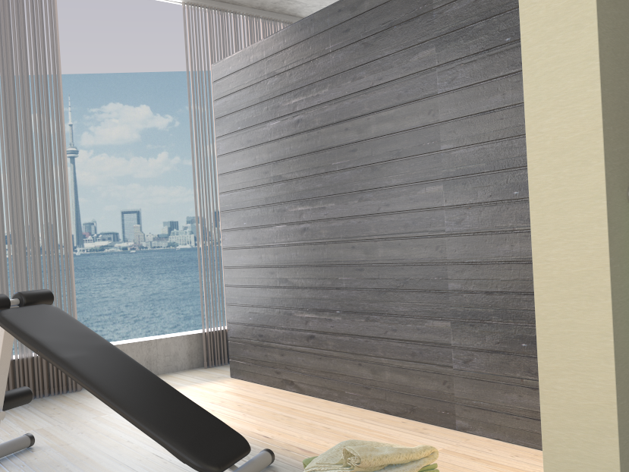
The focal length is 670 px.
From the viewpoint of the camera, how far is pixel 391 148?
329cm

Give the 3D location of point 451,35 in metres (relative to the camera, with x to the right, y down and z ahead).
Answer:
(0.60, -0.88, 2.97)

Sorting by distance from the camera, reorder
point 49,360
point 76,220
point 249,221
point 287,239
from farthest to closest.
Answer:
point 76,220 > point 249,221 > point 287,239 > point 49,360

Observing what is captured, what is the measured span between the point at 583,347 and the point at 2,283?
3.64 meters

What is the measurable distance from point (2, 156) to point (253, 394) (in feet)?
7.05

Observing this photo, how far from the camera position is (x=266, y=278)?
13.7 ft

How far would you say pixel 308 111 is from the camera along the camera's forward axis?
12.4 feet

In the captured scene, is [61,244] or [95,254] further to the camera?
[95,254]

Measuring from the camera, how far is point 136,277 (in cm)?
3292

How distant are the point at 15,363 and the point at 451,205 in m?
2.89

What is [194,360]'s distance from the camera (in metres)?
5.02

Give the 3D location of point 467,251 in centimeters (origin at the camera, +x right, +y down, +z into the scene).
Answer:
(67, 7, 294)

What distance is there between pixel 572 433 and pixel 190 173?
107 ft

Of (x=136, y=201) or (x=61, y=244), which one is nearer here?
(x=61, y=244)

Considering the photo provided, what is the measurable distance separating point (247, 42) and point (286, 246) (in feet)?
6.93

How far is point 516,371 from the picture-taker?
9.07 ft

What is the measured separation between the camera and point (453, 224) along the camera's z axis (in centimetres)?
300

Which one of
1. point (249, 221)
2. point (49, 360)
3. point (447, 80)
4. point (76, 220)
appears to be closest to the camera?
point (49, 360)

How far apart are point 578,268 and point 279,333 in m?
2.70

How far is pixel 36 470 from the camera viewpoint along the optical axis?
9.15 ft

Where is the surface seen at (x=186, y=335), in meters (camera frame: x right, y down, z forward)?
(-0.96, 0.74, 4.99)

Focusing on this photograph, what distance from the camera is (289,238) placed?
398cm

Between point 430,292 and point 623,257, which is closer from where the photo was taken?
point 623,257
